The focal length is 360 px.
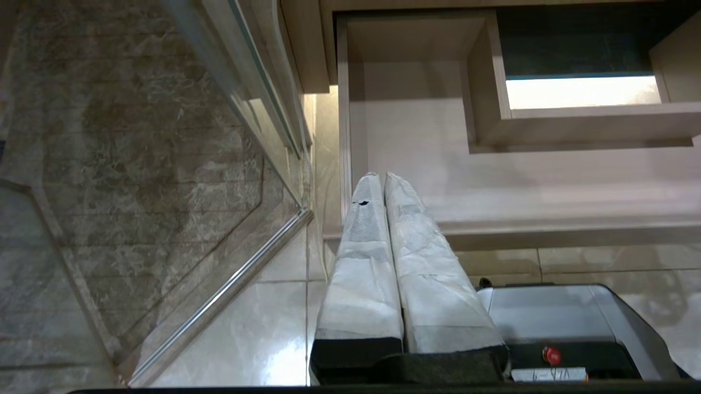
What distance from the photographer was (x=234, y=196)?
935 mm

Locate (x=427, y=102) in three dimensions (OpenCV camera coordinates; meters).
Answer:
(0.159, -0.203, 0.725)

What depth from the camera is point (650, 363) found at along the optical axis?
61.1 cm

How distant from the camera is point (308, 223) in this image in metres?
0.933

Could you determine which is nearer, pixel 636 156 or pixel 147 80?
pixel 636 156

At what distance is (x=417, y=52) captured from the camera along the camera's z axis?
0.720m

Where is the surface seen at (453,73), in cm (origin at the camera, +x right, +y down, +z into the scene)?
(21.7, -26.8, 73.9)

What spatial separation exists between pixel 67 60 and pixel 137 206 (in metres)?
0.538

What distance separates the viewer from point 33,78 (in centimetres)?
104.2

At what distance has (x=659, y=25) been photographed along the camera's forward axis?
77.4 cm

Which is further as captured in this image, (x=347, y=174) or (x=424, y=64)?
(x=424, y=64)

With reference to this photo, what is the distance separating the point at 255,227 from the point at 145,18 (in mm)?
755

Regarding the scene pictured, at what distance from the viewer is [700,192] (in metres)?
0.676

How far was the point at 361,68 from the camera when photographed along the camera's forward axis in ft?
2.458

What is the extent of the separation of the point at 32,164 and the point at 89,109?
20.9 centimetres

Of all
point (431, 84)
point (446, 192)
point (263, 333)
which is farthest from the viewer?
point (263, 333)

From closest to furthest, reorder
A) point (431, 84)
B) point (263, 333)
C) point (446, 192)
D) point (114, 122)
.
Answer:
point (446, 192), point (431, 84), point (263, 333), point (114, 122)

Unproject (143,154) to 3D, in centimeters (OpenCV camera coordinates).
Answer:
(-56.2, -12.9, 96.6)

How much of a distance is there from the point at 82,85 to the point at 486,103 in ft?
3.636

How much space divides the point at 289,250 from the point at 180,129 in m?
0.462

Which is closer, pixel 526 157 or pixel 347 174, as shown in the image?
pixel 347 174

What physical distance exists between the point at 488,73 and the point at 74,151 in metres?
1.062

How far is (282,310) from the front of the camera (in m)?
0.873
